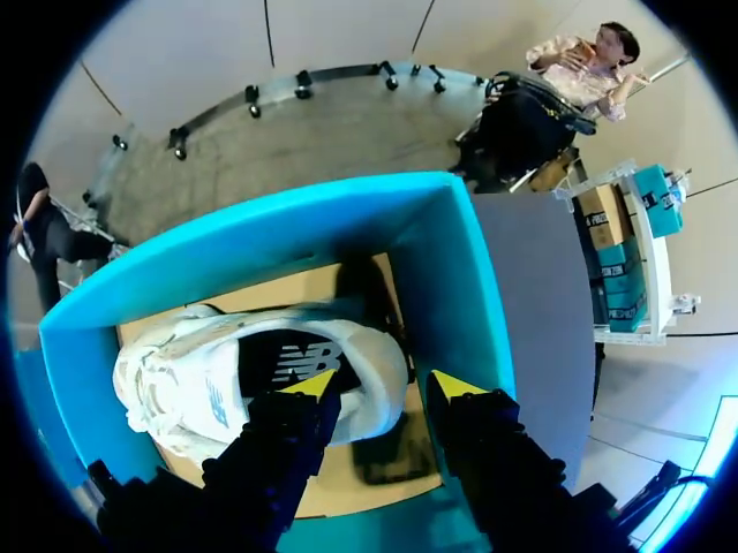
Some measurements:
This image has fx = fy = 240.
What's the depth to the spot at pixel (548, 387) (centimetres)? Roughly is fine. 26cm.
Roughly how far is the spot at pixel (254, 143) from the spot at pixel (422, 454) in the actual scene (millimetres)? 1372mm.
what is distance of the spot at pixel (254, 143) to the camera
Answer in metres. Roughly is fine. 0.96m.
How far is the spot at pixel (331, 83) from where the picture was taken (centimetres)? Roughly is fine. 108cm.
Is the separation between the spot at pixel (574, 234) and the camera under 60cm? Yep.
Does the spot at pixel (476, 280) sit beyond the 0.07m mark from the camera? Yep.
